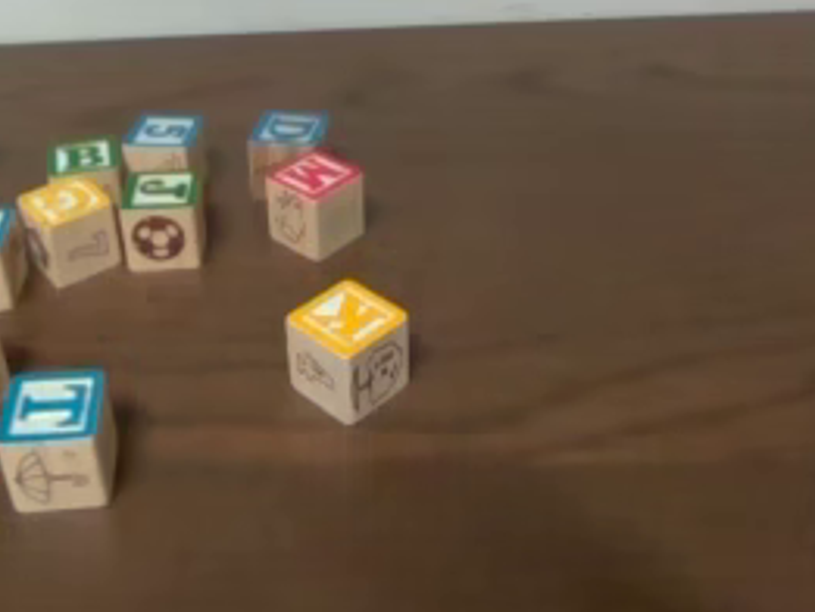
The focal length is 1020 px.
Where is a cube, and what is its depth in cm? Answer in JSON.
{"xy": [348, 326], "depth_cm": 33.3}
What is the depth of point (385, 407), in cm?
34.4
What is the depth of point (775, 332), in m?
0.364
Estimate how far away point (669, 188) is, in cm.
44.9
